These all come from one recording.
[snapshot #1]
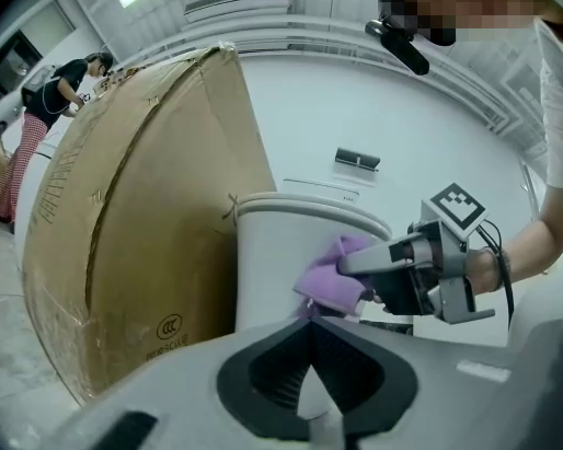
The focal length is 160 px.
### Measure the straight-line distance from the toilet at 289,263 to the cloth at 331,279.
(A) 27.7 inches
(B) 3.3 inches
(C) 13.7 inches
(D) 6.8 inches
B

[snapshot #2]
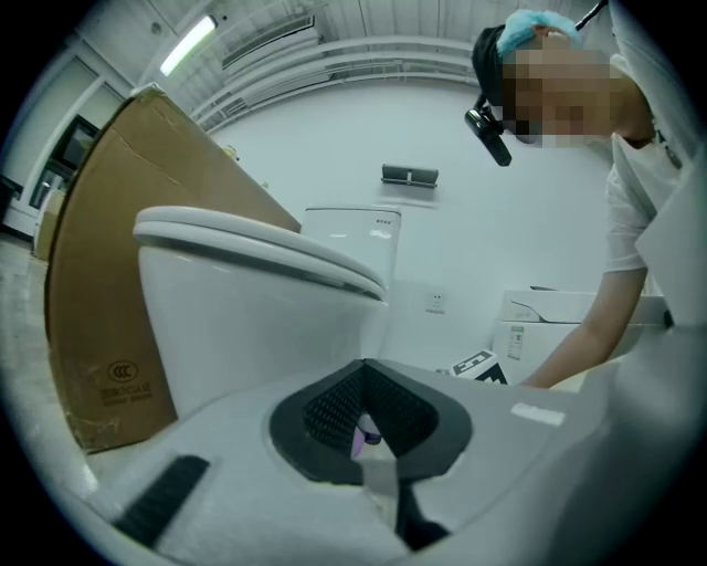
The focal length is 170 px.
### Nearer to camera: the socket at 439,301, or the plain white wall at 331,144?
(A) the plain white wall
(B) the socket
B

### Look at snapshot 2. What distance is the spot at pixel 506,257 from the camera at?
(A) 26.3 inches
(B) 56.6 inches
A

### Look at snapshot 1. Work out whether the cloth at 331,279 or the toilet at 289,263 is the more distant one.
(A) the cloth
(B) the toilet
B

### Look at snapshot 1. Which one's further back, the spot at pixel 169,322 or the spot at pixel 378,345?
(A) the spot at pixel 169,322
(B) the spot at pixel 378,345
A

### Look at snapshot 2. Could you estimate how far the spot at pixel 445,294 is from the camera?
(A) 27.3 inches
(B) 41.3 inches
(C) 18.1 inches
A

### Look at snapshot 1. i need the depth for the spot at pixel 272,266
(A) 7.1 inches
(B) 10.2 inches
B

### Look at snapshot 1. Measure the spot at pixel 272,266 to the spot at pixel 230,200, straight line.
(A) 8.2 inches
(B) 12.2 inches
A

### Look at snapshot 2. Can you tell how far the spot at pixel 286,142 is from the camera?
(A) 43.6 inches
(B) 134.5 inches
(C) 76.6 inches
A

